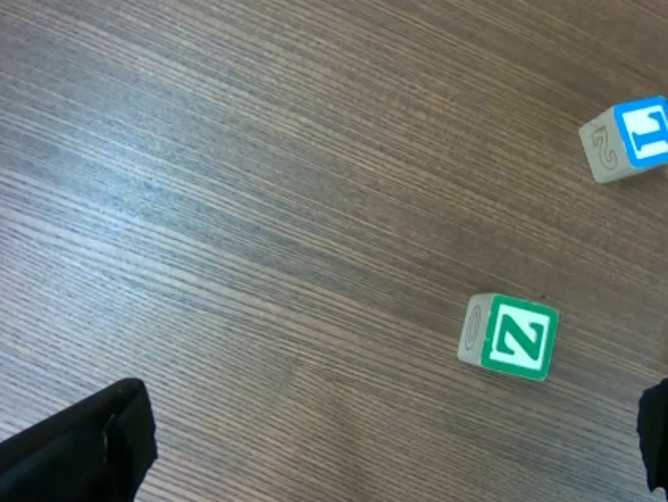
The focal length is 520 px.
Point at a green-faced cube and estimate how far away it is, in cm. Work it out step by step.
Position in the image: (508, 332)
Opposite edges: (500, 370), (516, 299)
Span in pixels = √((516 - 500)² + (370 - 299)²) = 73 px
Actual span ≈ 2.9 cm
Distance from the camera = focal length × actual span / span in pixels = 520 × 2.9 / 73 = 20.7 cm
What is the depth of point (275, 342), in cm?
22.1
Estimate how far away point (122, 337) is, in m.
0.210
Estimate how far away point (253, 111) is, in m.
0.237
